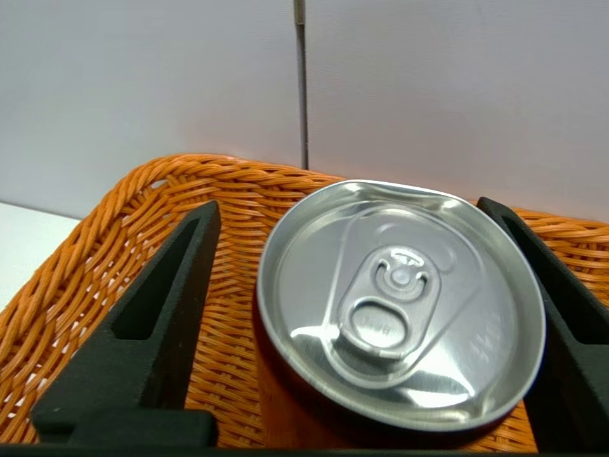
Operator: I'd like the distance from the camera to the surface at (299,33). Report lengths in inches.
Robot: Its depth is about 6.6 in.
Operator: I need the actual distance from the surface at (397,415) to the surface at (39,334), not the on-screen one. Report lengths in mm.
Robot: About 157 mm.
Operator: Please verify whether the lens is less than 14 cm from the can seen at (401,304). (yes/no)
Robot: Yes.
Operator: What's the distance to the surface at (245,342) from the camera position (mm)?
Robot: The camera is 235 mm from the surface at (245,342).
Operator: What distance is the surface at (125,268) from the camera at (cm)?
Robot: Looks like 20.3 cm.
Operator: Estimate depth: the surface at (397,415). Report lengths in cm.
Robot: About 6.8 cm from the camera.
